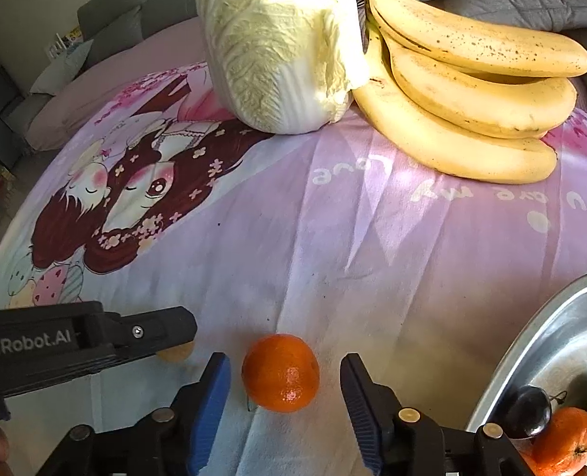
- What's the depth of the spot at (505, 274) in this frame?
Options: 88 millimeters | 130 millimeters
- 130 millimeters
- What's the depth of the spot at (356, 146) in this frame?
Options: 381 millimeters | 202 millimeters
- 202 millimeters
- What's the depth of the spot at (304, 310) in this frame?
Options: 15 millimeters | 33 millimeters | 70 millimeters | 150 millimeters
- 150 millimeters
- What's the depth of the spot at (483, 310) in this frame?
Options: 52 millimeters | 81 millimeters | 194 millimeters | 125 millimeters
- 125 millimeters
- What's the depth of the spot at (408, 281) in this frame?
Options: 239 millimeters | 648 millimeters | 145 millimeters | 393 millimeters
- 145 millimeters
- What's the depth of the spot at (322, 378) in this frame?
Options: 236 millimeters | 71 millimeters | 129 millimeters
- 129 millimeters
